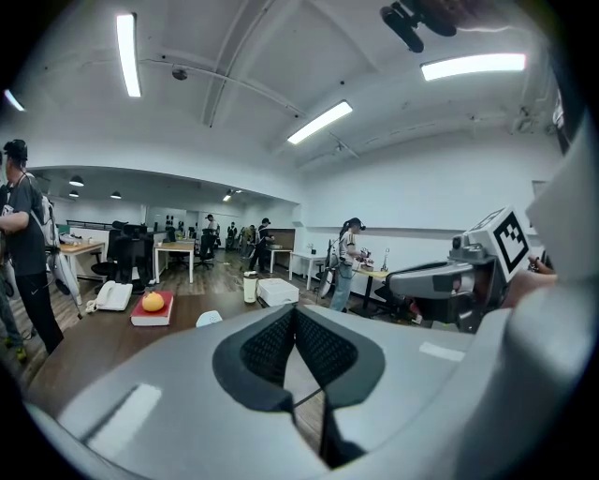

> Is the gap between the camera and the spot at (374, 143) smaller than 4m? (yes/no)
Yes
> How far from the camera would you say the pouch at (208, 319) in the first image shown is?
About 0.46m
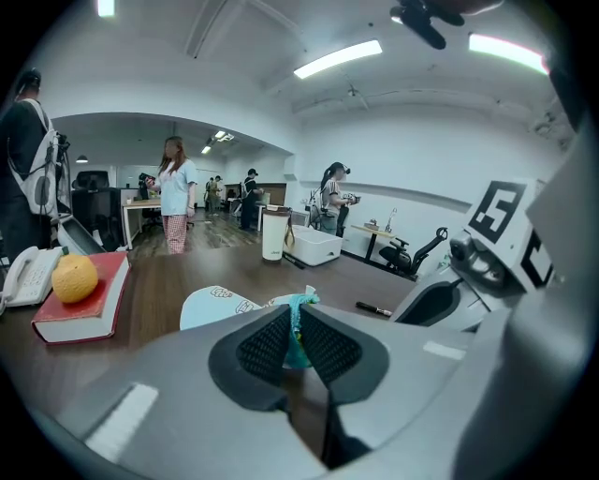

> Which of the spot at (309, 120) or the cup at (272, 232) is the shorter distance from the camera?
The cup at (272, 232)
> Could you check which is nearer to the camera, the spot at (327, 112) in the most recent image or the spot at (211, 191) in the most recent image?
The spot at (327, 112) in the most recent image
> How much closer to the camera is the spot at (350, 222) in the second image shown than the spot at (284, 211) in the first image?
2.00m
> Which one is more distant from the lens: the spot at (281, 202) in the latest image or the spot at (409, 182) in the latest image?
The spot at (281, 202) in the latest image
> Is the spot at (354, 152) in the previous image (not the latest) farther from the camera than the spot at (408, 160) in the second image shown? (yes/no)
Yes
